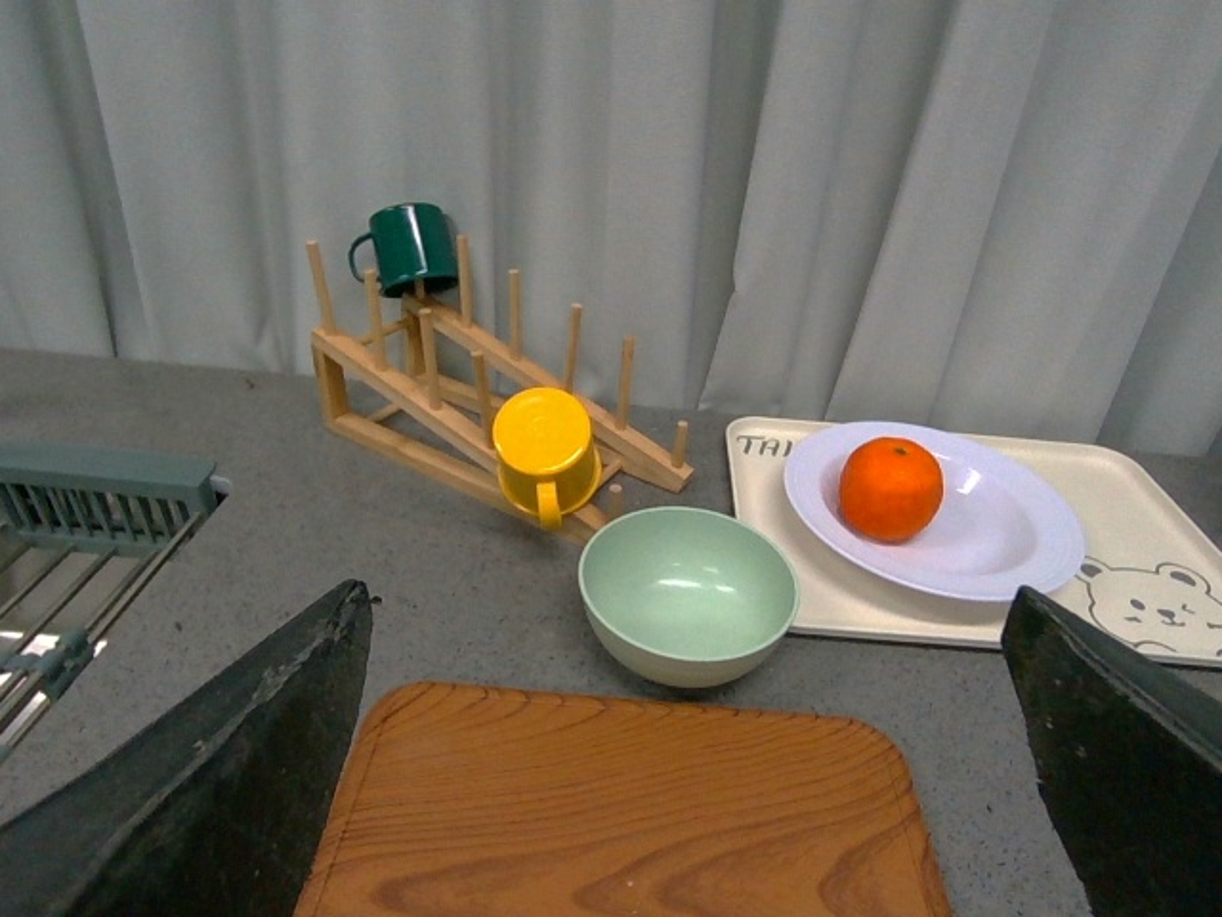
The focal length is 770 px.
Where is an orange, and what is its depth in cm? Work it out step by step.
Position in the image: (888, 476)
Edges: (839, 490), (942, 490)
Size in the image = 942 - 839 = 103 px
Physical size: about 7.4 cm
Depth = focal length * physical size / size in the image = 770 * 7.4 / 103 = 55.3 cm
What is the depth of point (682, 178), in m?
0.638
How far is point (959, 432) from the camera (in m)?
0.760
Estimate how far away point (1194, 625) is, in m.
0.545
